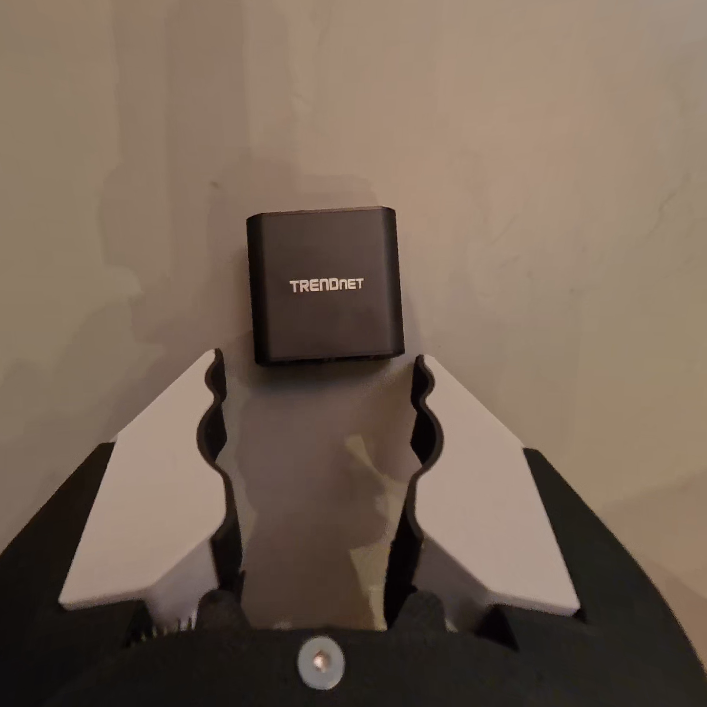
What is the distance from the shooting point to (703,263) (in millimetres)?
174

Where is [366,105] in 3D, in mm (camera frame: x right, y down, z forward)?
(4, -96, 168)

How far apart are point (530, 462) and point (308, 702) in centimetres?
6.6

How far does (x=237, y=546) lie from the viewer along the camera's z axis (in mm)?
71

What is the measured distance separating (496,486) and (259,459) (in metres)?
0.095

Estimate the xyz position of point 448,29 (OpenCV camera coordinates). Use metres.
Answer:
(0.036, -0.126, 0.174)

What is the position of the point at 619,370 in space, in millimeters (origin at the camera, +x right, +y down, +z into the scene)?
(104, 9, 166)

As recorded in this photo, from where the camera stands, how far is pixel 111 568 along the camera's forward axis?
57 millimetres

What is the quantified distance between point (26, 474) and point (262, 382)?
9.8 centimetres

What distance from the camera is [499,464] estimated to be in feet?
0.285

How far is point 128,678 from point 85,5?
0.738 feet

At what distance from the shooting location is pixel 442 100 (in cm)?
17.1

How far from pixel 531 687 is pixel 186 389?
0.309ft

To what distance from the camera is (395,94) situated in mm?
169

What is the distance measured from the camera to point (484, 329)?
0.534ft

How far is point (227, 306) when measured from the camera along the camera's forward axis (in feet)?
0.503

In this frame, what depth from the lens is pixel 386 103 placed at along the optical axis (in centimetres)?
16.9

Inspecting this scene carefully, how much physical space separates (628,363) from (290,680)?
0.172 metres
